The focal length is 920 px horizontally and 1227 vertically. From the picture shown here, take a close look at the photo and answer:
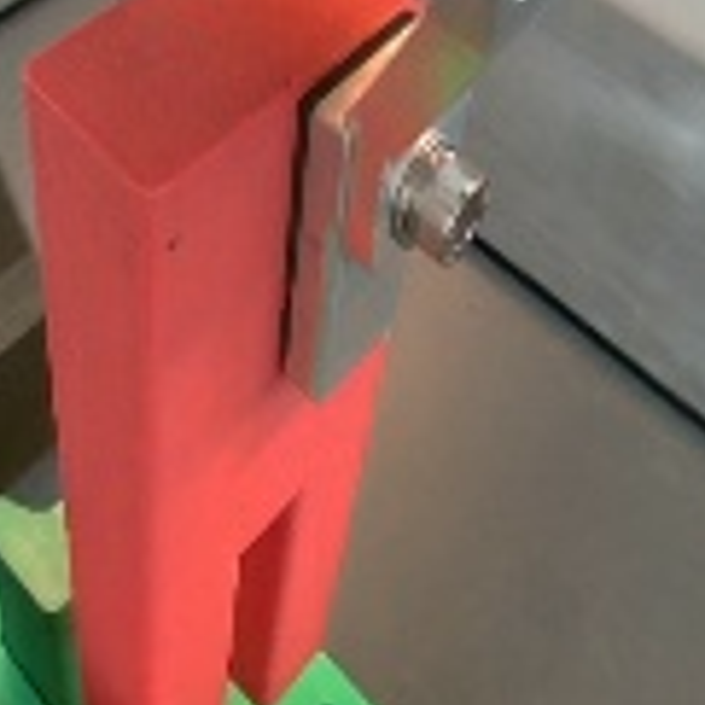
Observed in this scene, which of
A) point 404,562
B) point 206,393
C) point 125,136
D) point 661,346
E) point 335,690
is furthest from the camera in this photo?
point 661,346

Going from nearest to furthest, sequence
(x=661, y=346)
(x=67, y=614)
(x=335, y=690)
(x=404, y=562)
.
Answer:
(x=67, y=614)
(x=335, y=690)
(x=404, y=562)
(x=661, y=346)

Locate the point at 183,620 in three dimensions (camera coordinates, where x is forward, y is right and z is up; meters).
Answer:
(0.162, -0.031, -0.037)

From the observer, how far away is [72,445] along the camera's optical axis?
0.143 meters

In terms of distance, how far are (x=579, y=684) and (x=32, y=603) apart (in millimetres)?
217

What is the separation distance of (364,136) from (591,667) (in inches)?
11.27

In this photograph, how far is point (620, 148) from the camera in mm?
464

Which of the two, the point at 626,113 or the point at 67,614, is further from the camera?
the point at 626,113

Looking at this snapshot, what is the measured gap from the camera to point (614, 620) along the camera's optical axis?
37.7 centimetres

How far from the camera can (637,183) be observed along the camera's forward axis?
18.04 inches

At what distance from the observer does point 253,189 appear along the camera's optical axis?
11.8cm

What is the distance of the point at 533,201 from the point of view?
475mm

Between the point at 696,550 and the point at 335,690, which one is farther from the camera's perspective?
the point at 696,550

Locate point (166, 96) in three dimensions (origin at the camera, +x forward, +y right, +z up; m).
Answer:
(0.111, -0.023, 0.023)

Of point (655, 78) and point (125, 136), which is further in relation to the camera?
point (655, 78)

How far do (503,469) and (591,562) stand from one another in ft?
0.153

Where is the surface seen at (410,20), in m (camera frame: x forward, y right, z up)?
(0.130, 0.007, 0.034)

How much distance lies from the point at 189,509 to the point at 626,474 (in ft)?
1.020

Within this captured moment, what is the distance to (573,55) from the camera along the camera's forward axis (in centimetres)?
47.8

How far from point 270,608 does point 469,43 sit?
12.0cm

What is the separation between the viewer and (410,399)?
42.7cm

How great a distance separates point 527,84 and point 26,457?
283 mm

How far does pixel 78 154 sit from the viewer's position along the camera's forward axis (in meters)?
0.108
